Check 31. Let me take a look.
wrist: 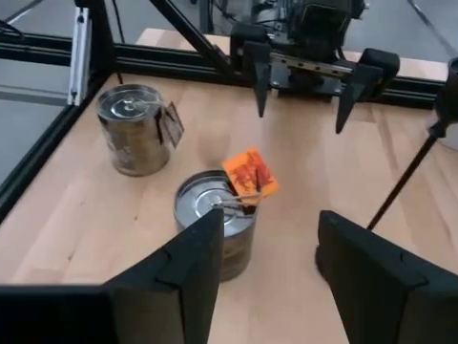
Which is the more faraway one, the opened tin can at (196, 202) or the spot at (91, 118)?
The spot at (91, 118)

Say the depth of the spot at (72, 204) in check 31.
377 millimeters

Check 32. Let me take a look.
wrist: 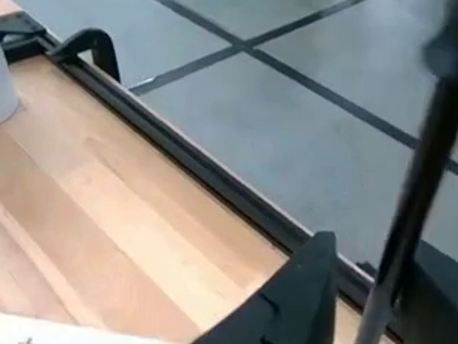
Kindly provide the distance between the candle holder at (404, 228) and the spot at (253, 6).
2713 millimeters

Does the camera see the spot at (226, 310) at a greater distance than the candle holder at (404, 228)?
Yes

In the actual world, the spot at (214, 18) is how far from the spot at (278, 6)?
381 millimeters

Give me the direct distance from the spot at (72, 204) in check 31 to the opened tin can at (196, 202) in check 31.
188 millimeters

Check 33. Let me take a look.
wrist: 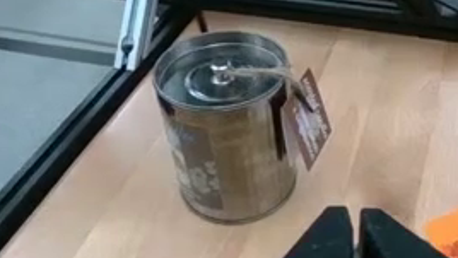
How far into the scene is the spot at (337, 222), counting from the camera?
94 millimeters

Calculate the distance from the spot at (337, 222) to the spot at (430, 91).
347 millimeters

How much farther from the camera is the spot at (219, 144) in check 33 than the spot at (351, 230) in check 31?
214 millimeters

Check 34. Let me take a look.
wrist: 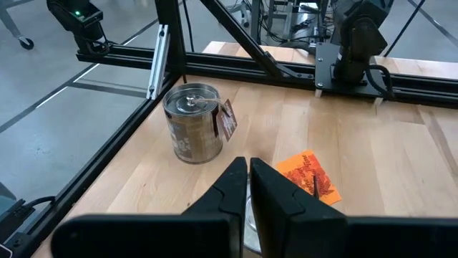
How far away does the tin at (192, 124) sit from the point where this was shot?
290 millimeters

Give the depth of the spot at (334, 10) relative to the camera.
413 millimeters

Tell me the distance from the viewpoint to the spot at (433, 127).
377 millimeters

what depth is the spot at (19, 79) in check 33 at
1970 millimeters

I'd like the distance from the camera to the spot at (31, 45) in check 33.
2133 millimeters

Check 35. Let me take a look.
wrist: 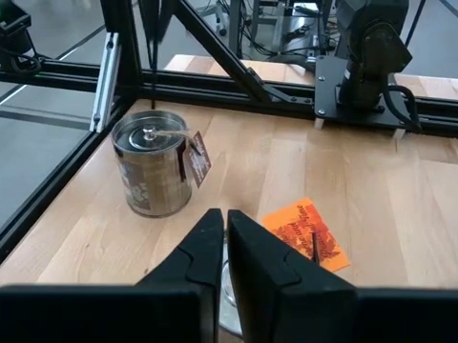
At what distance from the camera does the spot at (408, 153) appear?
428 millimeters

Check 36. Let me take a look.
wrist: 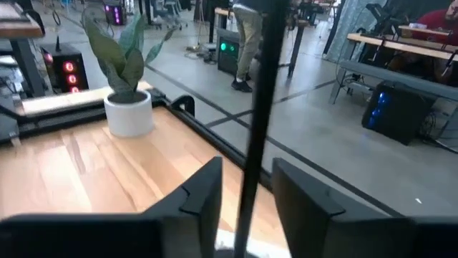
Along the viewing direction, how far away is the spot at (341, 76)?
2823 millimeters

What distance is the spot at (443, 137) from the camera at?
2276 millimeters

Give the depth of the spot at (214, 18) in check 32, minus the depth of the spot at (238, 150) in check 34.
2173 millimeters

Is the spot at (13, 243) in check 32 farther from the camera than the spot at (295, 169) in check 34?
Yes

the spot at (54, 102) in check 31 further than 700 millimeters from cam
Yes

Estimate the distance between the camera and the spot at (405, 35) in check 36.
2392 millimeters

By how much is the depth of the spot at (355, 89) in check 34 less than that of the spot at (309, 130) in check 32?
1456 millimeters

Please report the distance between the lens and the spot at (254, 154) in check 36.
81 millimeters

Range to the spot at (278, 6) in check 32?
2647 millimeters

